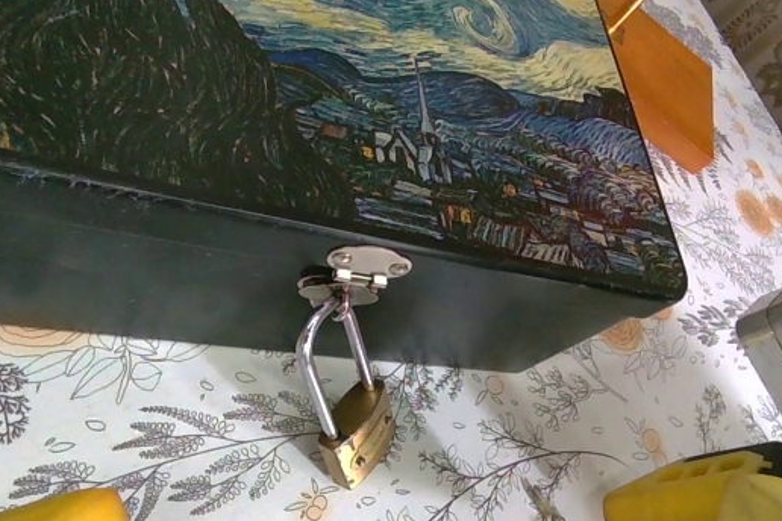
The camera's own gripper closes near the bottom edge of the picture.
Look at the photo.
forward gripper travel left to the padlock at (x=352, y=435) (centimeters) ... 7.8
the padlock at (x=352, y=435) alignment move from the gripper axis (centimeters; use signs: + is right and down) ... -2.0, 4.8
